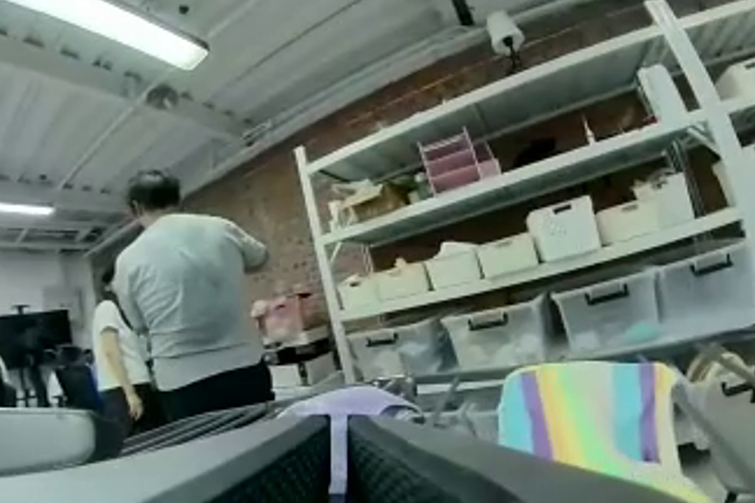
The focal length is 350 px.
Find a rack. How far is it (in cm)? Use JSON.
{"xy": [506, 98], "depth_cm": 153.3}
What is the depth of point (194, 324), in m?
1.205
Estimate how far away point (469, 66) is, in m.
2.117
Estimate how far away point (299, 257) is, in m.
2.772
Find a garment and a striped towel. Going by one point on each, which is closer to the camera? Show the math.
Garment: pixel (180, 280), depth ≈ 118.4 cm
Striped towel: pixel (600, 418), depth ≈ 34.0 cm
Compare the depths: 34.0 < 118.4
Answer: striped towel
